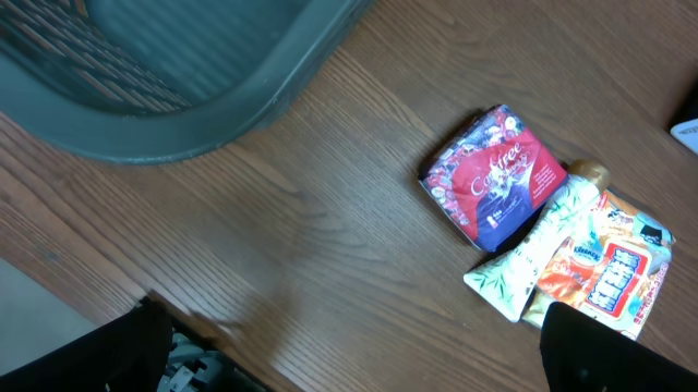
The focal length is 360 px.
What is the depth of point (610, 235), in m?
0.437
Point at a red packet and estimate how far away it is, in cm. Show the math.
Pixel: (496, 179)
Endpoints: (450, 217), (535, 138)
Apparent span = √((535 - 450)² + (217 - 138)²) = 116 px
Real span ≈ 13.0 cm
Distance = focal length · real span / apparent span = 360 · 13.0 / 116 = 40.3 cm
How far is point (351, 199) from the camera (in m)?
0.427
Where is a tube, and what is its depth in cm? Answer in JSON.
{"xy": [541, 256], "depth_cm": 40.6}
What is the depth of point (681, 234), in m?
0.479
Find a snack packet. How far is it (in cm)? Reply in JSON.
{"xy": [605, 271], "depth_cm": 42.6}
